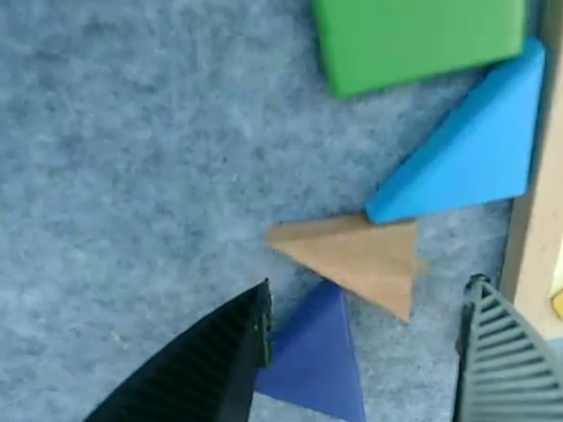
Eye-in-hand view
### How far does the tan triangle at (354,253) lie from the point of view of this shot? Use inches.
4.6 inches.

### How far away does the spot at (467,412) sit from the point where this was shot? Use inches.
3.2 inches.

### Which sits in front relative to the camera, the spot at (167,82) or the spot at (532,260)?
The spot at (167,82).

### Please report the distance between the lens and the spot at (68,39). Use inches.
3.7 inches.

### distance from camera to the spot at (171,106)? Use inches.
4.0 inches.

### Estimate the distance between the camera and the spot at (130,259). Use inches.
4.9 inches.

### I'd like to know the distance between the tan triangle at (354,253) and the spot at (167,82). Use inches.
2.1 inches.

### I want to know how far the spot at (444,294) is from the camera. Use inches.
5.6 inches.

